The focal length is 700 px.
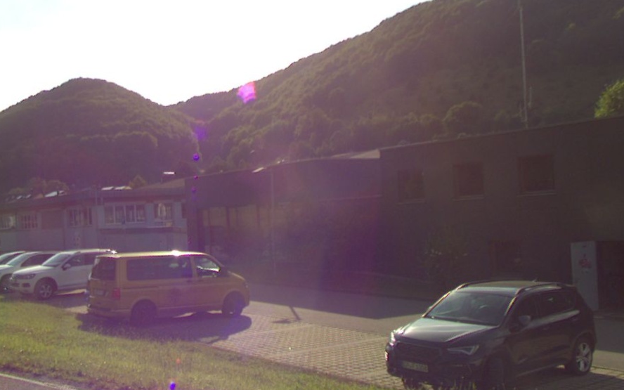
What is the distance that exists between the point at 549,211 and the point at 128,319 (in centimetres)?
1416

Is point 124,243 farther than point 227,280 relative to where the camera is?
Yes

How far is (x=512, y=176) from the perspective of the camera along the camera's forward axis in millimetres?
25227

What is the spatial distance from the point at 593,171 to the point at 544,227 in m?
2.29

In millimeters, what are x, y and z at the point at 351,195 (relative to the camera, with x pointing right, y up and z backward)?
(1680, -4, -33220)

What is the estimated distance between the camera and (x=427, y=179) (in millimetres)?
30804

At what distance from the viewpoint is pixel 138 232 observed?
165ft

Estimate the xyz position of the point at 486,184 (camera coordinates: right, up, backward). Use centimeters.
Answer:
(589, 34, -2588)

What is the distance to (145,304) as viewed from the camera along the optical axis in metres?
18.5

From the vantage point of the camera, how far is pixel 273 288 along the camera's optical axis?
2976cm

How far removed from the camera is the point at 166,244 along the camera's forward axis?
48114 mm

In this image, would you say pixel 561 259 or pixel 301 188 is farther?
pixel 301 188

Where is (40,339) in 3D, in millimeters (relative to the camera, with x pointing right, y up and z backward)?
(-4748, -2460, -11643)

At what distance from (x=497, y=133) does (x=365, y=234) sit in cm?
644

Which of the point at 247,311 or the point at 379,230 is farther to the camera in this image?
the point at 379,230

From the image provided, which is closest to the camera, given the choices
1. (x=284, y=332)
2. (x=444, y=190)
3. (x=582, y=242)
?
(x=284, y=332)

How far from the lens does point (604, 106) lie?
53418 millimetres

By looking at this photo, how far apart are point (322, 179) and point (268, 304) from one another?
8.96 metres

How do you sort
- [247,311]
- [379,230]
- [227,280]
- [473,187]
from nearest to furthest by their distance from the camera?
1. [227,280]
2. [247,311]
3. [379,230]
4. [473,187]

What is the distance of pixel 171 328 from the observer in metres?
18.7

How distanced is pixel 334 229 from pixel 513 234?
678 cm

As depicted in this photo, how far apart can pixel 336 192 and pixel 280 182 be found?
2.85m

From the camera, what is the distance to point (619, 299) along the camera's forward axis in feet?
77.9
